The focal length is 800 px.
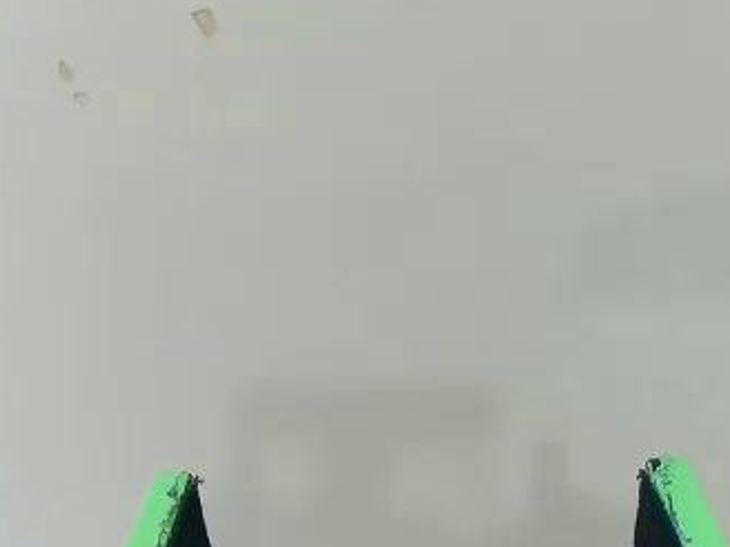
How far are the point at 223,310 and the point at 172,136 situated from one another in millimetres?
66

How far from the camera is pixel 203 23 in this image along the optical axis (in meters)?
0.283

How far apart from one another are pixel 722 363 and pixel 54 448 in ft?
0.769

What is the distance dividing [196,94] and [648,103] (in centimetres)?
15.8

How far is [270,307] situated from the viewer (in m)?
0.268

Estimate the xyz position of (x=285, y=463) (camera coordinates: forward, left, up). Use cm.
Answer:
(26.2, 2.7, -6.3)

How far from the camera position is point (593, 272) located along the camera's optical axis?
0.249 meters

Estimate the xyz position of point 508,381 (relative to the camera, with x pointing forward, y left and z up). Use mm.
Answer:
(251, -45, -35)

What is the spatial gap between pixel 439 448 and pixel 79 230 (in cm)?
15.1

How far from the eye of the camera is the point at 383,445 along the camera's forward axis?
25.7cm

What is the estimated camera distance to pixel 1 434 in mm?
281

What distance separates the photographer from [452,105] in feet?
0.863

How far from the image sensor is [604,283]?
24.8 cm

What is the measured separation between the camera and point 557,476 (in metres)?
0.245

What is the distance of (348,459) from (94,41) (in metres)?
0.183

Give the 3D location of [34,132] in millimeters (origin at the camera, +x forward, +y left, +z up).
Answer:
(292, 129, 54)

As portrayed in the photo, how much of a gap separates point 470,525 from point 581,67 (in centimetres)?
15.6

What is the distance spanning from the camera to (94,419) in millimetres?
275
